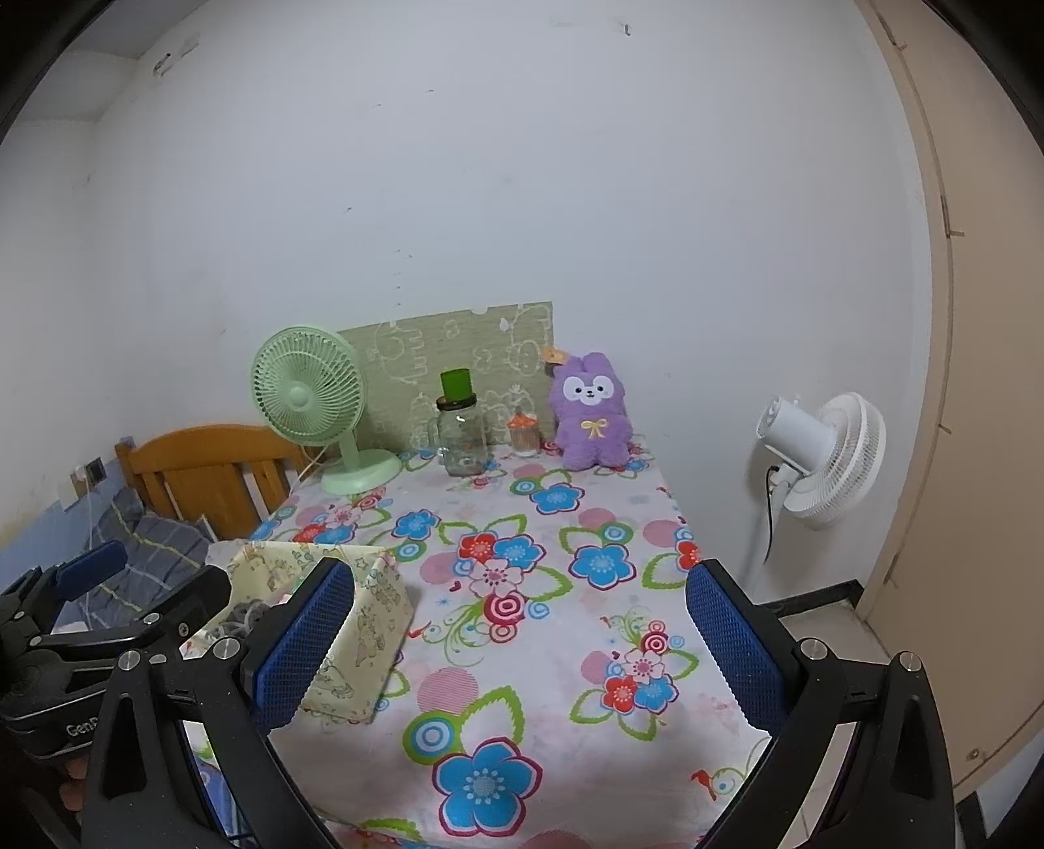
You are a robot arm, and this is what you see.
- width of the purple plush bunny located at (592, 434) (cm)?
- 12.2 centimetres
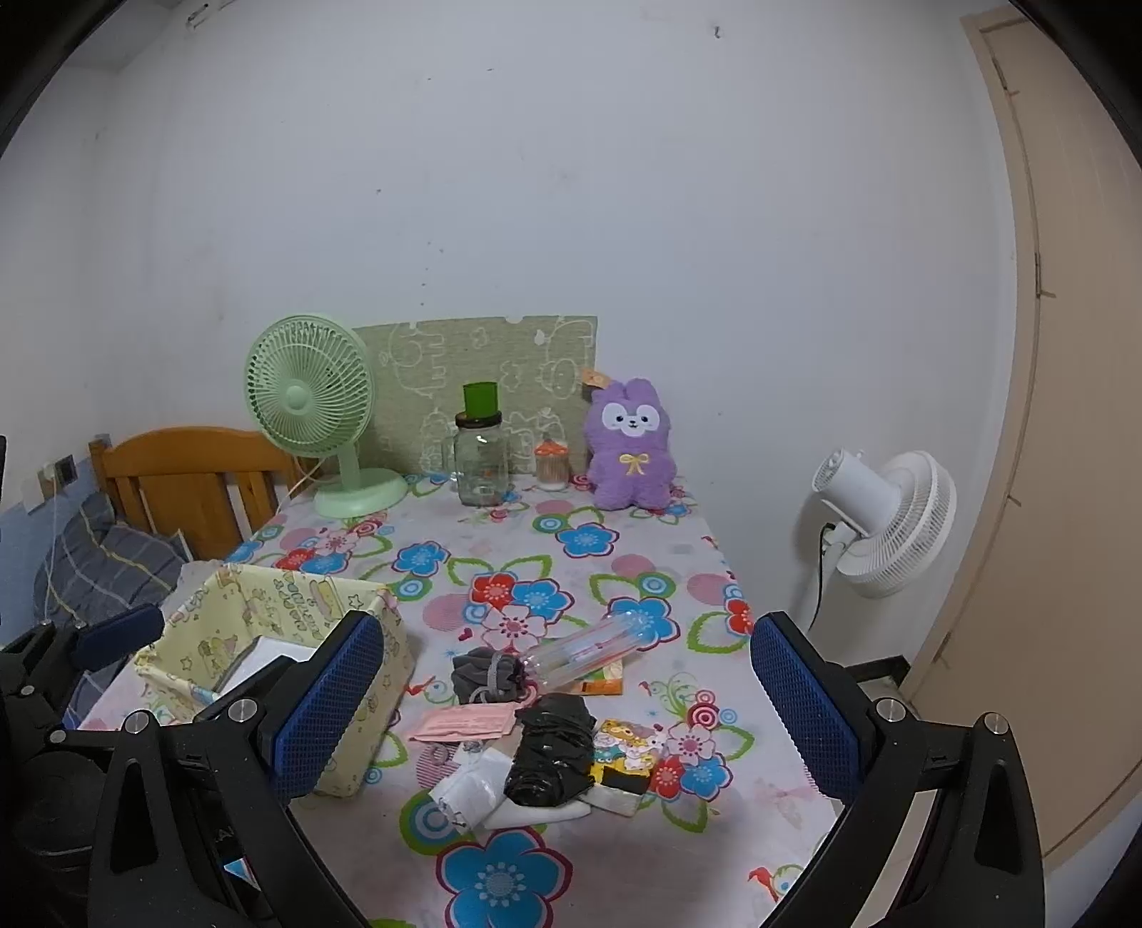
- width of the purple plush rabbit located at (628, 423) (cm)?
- 12.0 centimetres
